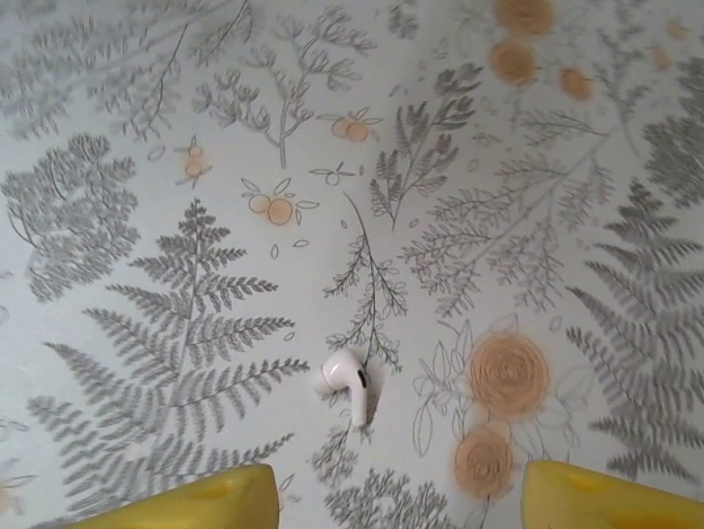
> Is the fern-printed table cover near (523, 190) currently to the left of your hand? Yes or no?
no
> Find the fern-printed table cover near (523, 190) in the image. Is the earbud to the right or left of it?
left
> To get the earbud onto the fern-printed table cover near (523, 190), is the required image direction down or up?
up
